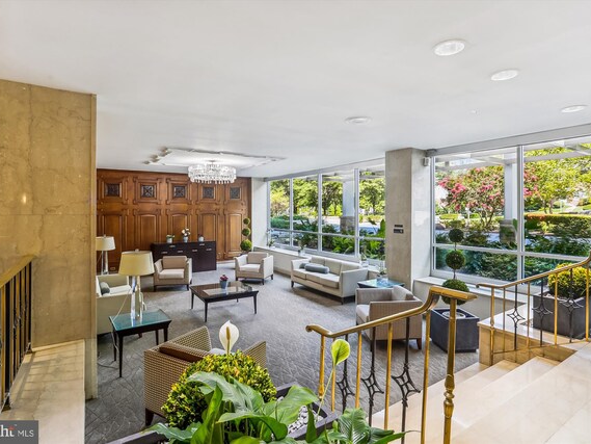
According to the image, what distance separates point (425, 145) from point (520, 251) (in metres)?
2.11

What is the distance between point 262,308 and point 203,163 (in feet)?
10.9

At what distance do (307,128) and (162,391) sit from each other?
3.37 m

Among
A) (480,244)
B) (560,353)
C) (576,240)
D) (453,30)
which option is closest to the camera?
(453,30)

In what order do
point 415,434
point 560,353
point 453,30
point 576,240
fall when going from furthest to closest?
point 576,240, point 560,353, point 415,434, point 453,30

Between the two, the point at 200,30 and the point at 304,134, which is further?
the point at 304,134

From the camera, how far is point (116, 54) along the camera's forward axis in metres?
2.37

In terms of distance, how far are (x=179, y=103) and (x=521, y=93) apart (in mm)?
3242

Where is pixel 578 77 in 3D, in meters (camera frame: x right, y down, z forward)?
(2.23, -1.14, 2.67)

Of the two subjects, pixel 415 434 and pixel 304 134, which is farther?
pixel 304 134

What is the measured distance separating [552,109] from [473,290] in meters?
2.77

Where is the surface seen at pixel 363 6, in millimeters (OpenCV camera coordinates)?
(354, -1125, 1783)

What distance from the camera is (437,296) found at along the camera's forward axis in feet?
5.19

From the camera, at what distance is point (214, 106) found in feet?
11.8

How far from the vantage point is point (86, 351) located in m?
3.06

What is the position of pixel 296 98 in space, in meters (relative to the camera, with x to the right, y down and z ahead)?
(0.01, -1.20, 3.30)

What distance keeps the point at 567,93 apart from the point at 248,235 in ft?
28.0

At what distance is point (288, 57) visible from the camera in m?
2.40

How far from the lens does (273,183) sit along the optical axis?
11.0 meters

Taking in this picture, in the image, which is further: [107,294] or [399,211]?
[399,211]

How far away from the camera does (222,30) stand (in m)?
2.04

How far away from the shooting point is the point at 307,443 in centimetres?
110

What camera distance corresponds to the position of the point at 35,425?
1961mm
